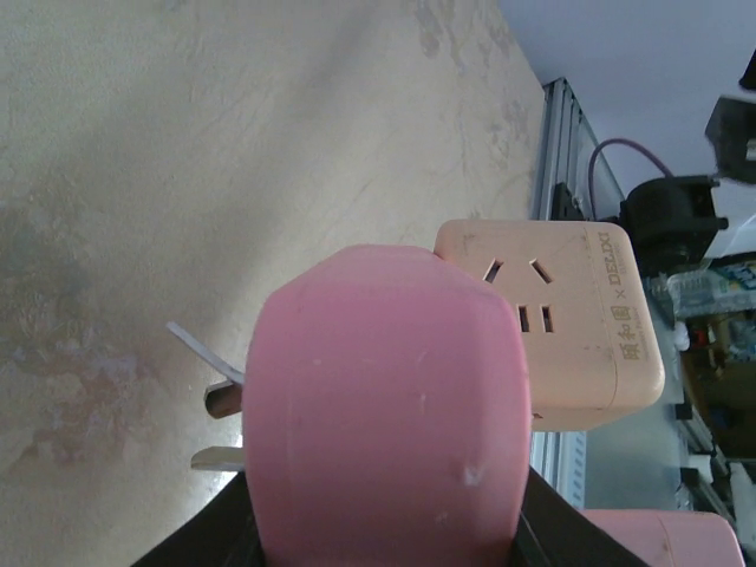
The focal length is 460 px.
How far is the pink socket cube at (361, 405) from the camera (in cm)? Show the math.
Physical size ≈ 3.8 cm
Edge pixels: (243, 405), (528, 405)
Size in pixels = 528 − 243 = 285 px
Depth = focal length × physical size ÷ size in pixels = 460 × 3.8 ÷ 285 = 6.1 cm
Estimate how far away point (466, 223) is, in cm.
13.8
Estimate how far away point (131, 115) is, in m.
0.199
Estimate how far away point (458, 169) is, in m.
0.405
